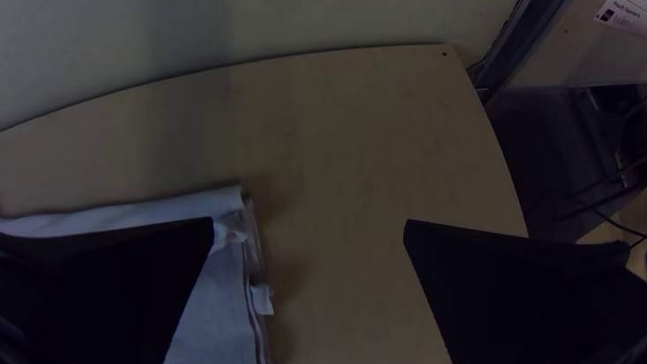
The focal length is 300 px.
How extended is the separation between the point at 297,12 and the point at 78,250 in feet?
1.092

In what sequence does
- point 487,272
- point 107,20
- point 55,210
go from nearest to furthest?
point 487,272 → point 107,20 → point 55,210

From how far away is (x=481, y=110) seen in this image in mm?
342

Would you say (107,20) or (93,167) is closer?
(107,20)

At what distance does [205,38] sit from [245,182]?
18.2 centimetres

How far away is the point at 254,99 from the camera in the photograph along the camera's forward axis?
332 millimetres

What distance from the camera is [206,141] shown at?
1.025 feet

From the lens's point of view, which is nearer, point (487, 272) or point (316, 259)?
point (487, 272)

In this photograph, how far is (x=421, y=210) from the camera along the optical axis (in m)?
0.301

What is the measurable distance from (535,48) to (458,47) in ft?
0.560

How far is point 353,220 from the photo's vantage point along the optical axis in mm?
295

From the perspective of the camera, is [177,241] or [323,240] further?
[323,240]

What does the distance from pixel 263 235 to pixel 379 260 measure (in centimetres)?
11.4

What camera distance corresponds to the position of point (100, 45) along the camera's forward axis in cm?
26.8

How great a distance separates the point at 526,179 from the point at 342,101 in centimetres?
137.1

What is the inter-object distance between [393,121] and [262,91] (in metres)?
0.155

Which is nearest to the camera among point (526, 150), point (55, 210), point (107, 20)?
point (107, 20)

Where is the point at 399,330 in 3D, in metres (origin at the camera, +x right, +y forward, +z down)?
(0.074, 0.263, 0.145)

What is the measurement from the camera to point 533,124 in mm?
1361

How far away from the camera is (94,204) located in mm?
280

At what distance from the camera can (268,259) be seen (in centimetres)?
27.9

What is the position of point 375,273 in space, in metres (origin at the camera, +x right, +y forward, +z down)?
(0.050, 0.280, 0.089)

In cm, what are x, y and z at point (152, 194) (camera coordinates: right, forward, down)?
(-18.4, 29.0, 1.7)
